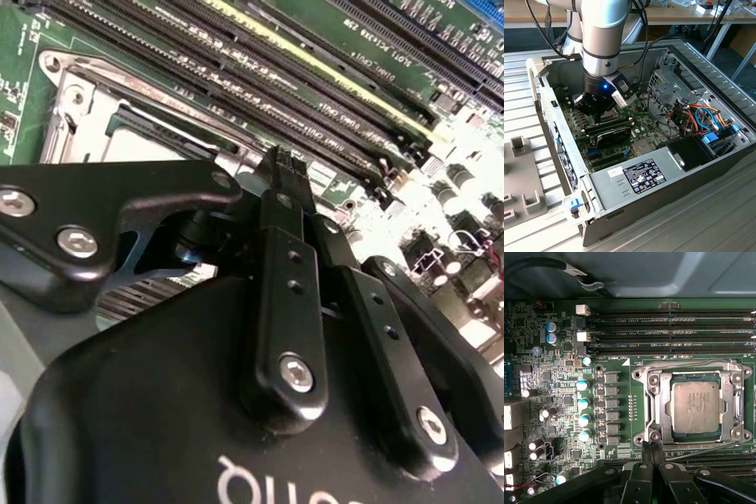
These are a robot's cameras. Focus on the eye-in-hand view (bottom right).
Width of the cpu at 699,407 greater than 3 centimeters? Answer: yes
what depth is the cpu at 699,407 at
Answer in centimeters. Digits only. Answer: 17.3
